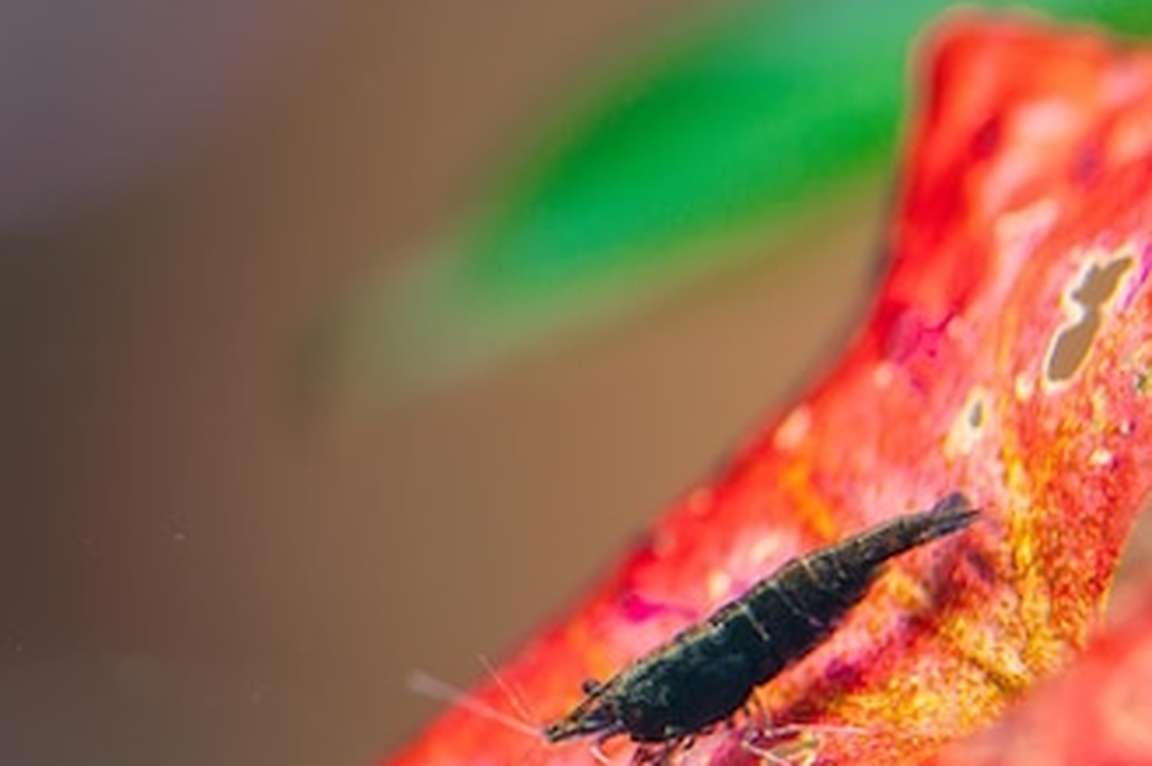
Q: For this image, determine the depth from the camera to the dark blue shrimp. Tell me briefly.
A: I'd estimate 4.3 inches.
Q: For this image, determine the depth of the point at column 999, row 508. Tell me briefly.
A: I'd estimate 4.3 inches.
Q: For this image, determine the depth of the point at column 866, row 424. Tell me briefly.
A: I'd estimate 4.8 inches.
